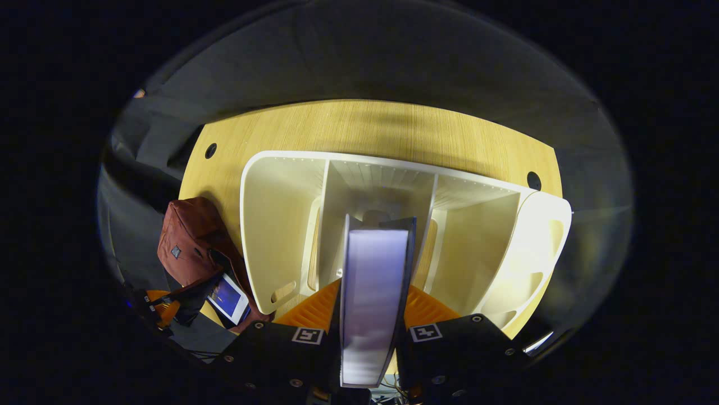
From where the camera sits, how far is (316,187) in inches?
9.22

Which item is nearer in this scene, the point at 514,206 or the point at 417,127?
the point at 514,206

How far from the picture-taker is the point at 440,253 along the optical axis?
27.8 centimetres

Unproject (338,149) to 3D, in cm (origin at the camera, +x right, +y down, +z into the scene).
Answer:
(-3.9, -12.2, 32.0)

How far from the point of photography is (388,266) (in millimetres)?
87

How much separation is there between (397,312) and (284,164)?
155mm

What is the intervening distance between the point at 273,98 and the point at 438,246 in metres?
0.45

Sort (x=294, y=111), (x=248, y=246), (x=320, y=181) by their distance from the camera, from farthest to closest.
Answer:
(x=294, y=111)
(x=320, y=181)
(x=248, y=246)

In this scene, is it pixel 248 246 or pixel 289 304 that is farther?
pixel 289 304

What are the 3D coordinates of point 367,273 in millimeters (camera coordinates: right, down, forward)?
(4, 38, 87)

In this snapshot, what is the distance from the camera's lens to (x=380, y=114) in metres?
0.32

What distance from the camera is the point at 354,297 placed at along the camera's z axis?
8.6 centimetres

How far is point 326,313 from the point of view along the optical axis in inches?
3.58

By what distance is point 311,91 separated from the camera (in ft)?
0.84

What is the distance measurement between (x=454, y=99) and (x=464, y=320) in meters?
0.33

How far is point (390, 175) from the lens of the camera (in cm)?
14.0

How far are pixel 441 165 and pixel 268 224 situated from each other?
0.966ft

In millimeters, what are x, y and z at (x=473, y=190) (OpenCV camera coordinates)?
(101, -17, 137)

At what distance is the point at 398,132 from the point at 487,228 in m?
0.25

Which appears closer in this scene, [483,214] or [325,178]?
[325,178]

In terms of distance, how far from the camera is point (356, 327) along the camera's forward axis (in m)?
0.08

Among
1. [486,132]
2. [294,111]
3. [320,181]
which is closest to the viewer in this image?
[320,181]

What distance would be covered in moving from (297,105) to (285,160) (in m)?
0.32
